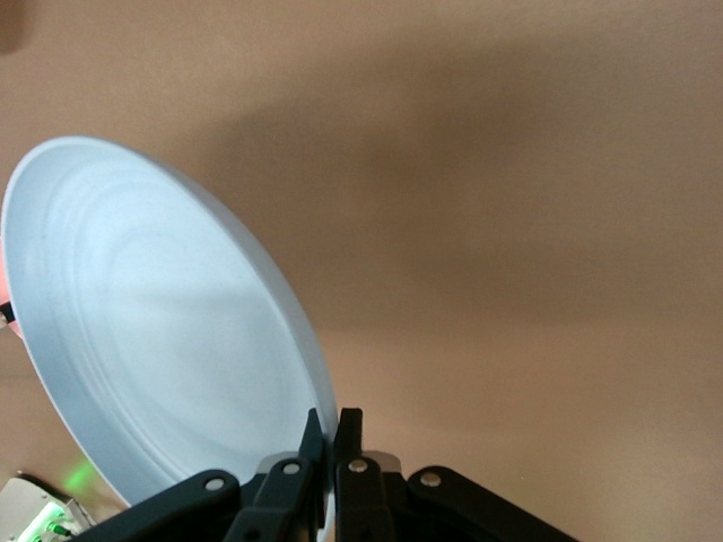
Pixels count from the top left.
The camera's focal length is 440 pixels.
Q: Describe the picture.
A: A black gripper holds a pale blue plate by its rim above a plain brownish surface, with a green-lit device in the lower left corner.
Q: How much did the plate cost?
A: Can't tell from the photo.
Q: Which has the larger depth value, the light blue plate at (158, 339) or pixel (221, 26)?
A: pixel (221, 26)
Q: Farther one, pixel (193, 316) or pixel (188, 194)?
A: pixel (193, 316)
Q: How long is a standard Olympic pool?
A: 50 metres
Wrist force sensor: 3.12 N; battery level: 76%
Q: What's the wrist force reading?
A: 3.12 N
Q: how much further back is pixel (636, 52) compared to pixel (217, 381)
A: 1.7 inches
